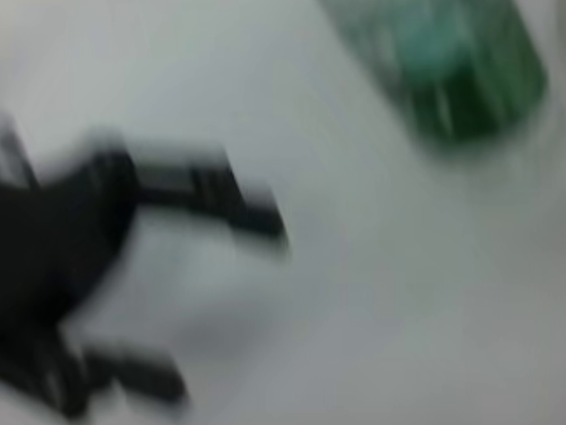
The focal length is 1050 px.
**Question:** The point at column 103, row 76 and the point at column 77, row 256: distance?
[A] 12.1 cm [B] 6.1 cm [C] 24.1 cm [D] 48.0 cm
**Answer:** [C]

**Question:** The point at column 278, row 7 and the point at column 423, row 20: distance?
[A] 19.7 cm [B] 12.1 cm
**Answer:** [A]

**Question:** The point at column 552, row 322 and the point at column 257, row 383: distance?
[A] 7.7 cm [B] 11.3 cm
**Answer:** [B]

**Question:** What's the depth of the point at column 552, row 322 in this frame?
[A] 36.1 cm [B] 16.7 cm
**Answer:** [A]

